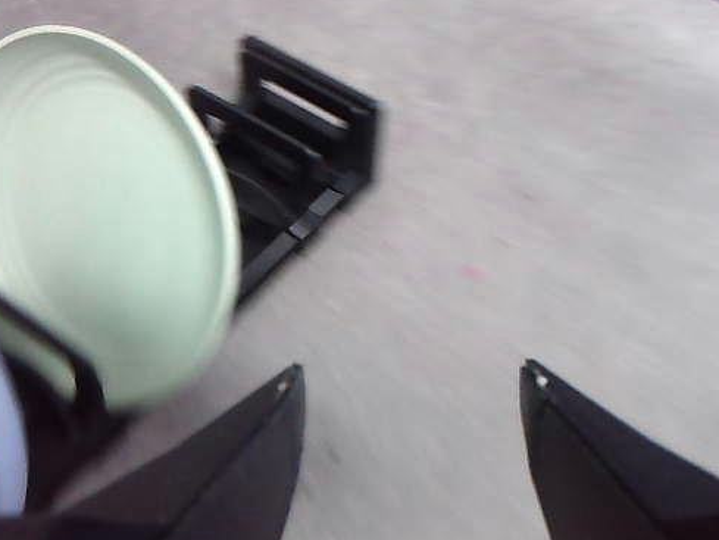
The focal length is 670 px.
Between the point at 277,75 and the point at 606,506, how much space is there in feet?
1.42

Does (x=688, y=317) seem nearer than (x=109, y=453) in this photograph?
No

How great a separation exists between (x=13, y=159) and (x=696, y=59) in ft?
1.92

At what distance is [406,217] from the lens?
0.50m

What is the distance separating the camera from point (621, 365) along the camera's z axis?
43.1 centimetres

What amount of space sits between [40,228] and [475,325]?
265mm

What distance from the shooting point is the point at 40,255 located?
0.38m

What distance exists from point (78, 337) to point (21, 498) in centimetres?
11.5

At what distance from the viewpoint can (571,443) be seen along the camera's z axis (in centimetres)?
9.9

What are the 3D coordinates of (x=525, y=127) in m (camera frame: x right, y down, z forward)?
(0.142, -0.122, 0.559)

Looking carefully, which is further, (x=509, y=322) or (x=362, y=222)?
(x=362, y=222)

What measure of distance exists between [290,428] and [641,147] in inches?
20.33

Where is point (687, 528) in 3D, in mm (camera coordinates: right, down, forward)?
(34, 27, 69)

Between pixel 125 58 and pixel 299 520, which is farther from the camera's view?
pixel 299 520

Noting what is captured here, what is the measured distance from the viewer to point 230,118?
1.480ft

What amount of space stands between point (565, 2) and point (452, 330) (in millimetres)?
415

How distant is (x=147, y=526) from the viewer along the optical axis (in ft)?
0.24

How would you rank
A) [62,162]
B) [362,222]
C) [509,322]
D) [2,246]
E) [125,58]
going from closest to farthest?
[125,58] → [62,162] → [2,246] → [509,322] → [362,222]

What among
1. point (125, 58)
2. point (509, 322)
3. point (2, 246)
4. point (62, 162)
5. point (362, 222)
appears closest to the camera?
point (125, 58)

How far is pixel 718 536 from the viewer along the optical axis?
6.3 cm

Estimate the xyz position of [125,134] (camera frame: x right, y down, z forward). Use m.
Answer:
(-0.116, -0.068, 0.343)

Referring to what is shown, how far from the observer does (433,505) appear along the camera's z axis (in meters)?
0.38

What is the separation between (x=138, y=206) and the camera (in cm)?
35.1
